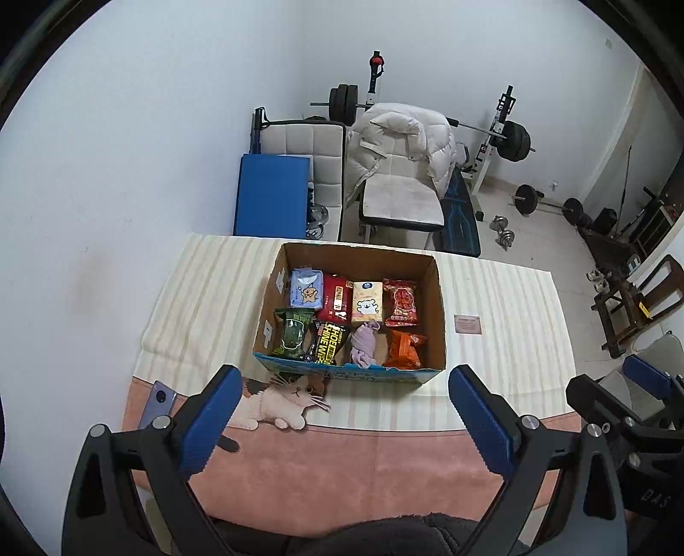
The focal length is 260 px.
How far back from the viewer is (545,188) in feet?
6.706

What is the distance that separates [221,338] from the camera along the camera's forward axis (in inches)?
21.67

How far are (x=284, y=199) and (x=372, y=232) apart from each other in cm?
76.8

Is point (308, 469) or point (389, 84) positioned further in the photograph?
point (389, 84)

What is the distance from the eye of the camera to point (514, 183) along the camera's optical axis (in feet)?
6.948

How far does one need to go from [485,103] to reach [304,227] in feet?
6.201

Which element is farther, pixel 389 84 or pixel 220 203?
pixel 389 84

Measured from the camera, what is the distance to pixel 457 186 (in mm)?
1780

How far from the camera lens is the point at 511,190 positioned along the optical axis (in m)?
2.164

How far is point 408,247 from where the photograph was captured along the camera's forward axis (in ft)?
5.519

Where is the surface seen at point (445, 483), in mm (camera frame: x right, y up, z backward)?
(206, -390, -397)

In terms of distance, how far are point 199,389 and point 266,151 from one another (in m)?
1.003

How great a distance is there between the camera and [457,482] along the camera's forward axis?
39.6 centimetres

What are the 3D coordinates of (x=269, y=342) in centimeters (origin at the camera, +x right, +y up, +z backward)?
(-15.1, -10.4, -51.3)

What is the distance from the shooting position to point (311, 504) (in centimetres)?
37.5

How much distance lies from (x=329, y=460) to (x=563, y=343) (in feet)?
2.337

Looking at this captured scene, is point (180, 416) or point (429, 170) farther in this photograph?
point (429, 170)
